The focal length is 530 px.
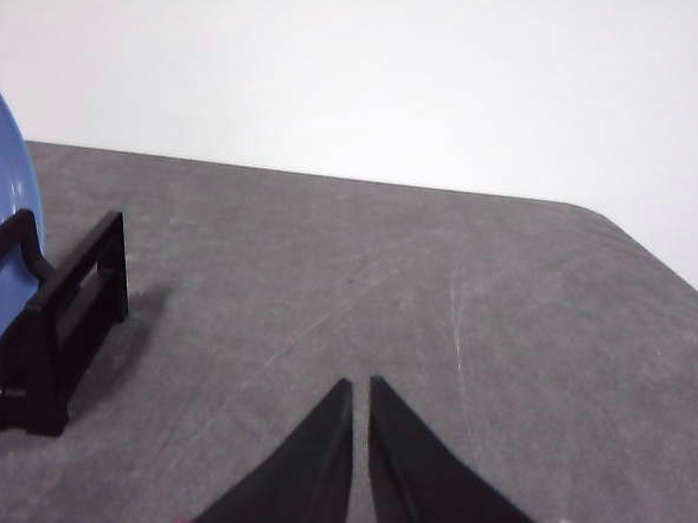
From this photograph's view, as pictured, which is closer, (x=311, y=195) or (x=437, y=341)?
(x=437, y=341)

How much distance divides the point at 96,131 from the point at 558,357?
1.957 feet

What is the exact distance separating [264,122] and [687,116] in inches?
21.66

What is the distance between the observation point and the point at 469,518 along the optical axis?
69 millimetres

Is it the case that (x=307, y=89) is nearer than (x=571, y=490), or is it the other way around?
(x=571, y=490)

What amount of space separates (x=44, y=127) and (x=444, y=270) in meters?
0.526

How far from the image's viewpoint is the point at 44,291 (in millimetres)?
260

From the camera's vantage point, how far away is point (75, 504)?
0.807 ft

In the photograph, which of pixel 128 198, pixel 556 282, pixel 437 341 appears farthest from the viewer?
pixel 128 198

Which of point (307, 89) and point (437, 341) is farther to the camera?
point (307, 89)

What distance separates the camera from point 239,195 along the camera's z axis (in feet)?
2.004

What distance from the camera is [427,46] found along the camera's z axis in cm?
64.9

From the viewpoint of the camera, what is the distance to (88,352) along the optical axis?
32.7 centimetres

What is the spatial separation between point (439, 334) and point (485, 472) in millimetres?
131

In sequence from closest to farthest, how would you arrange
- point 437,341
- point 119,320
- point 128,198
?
point 119,320
point 437,341
point 128,198

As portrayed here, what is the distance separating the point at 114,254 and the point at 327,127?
1.305ft

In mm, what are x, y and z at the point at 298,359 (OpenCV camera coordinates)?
(-34, 66, 360)

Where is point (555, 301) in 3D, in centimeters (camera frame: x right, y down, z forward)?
(19.0, 3.7, 49.0)

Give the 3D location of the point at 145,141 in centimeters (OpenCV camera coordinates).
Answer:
(-25.8, -15.2, 68.6)

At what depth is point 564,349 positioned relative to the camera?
0.418 m

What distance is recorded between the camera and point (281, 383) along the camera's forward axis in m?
0.336

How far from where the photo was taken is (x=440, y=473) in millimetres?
80

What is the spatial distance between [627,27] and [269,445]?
64.5 centimetres
